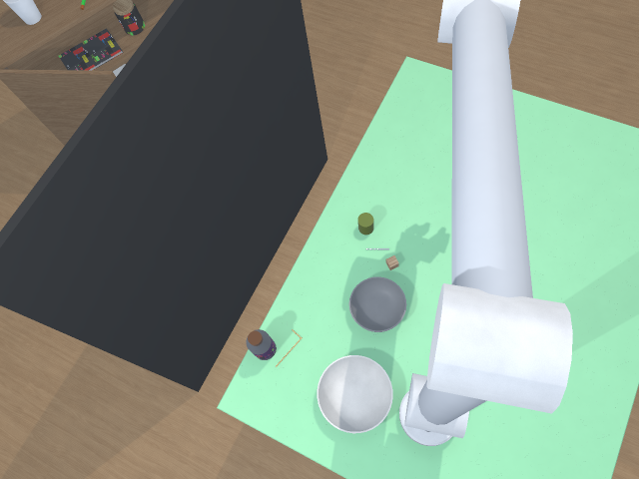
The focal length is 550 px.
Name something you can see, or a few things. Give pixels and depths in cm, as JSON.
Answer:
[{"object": "cylinder", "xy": [365, 224], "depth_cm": 128.2}, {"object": "bottle", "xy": [261, 344], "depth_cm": 114.5}, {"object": "bowl", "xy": [377, 304], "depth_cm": 124.7}]

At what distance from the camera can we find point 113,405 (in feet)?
6.581

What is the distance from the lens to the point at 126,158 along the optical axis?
111.3cm

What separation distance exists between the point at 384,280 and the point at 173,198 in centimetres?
55.0

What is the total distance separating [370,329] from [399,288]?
0.369 ft

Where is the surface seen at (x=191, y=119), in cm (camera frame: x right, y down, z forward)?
(-29.9, -28.0, 127.2)

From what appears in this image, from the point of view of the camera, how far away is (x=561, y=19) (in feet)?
8.149

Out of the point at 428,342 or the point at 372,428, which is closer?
the point at 372,428

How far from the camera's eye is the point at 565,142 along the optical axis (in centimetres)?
136.4

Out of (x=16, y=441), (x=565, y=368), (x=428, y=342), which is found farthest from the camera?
(x=16, y=441)

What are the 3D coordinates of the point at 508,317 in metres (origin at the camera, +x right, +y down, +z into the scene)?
(0.151, 0.063, 0.436)

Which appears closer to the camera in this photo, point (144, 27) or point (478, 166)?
point (478, 166)

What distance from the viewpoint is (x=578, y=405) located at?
1123mm

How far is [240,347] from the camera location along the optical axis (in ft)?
6.698

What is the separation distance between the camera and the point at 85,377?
205.8cm

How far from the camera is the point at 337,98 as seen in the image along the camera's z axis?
2.441 meters

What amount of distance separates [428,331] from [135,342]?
76.4 centimetres

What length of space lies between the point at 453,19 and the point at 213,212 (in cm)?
96.2
